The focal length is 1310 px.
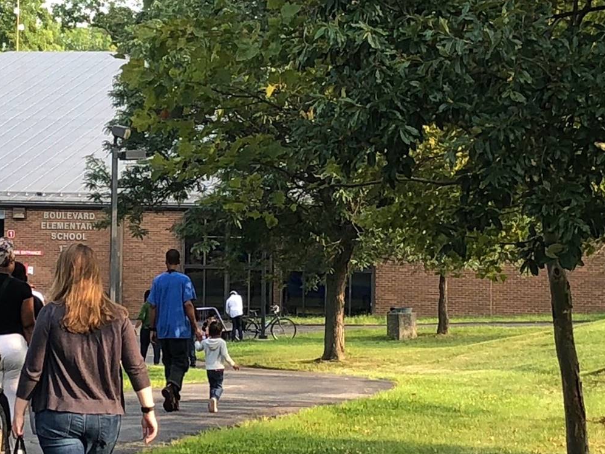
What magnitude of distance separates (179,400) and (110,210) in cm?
1874

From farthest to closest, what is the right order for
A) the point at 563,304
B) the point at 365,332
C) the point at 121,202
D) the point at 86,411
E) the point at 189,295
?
the point at 365,332
the point at 121,202
the point at 189,295
the point at 563,304
the point at 86,411

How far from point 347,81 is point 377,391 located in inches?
542

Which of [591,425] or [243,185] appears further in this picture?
[591,425]

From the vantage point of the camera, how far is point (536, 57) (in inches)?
257

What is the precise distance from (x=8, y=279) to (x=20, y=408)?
2.72 m

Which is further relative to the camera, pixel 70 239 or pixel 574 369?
pixel 70 239

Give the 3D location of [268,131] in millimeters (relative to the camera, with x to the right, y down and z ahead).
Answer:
(-271, -747, 10307)

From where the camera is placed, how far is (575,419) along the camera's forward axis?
9.56 m

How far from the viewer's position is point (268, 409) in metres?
16.4

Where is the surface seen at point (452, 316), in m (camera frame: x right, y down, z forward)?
(5.37, 3.23, 47.38)

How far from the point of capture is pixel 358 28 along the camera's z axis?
655 centimetres

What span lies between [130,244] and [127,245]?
11 cm

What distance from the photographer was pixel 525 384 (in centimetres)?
2139

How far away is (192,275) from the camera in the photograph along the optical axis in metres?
46.0

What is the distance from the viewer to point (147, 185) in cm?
3294

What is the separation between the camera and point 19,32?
72.3 metres

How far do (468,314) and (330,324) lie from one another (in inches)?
806

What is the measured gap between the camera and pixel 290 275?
34.9 metres

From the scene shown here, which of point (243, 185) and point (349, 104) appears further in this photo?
point (243, 185)

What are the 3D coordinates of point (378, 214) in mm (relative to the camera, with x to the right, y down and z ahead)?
(649, -109, 11399)

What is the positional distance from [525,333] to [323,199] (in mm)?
10590

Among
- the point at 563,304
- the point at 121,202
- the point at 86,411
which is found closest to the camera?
the point at 86,411
